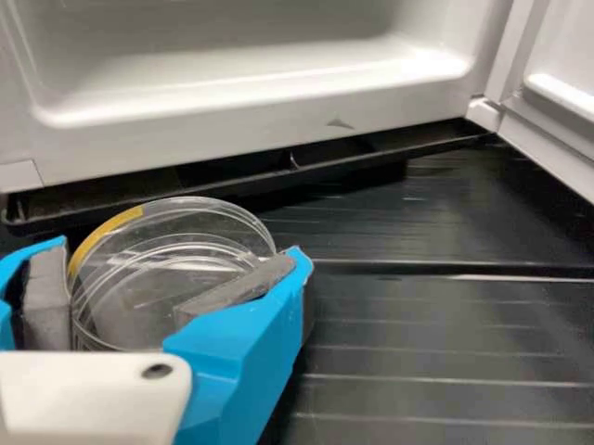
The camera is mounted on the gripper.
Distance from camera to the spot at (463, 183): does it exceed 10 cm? yes
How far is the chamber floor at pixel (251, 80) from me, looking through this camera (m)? 0.281 m from the camera.
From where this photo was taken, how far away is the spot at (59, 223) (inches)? Close to 9.4 in.
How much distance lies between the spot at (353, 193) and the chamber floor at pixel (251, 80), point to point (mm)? It's about 106 mm.
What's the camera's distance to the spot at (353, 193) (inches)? 12.0 in.
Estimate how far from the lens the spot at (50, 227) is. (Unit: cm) That's 23.7 cm.
